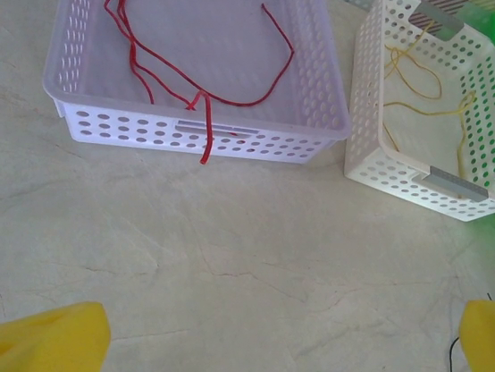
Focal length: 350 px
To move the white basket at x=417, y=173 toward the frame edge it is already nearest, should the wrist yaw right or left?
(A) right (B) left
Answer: B
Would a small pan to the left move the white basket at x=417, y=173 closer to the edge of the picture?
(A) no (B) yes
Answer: B
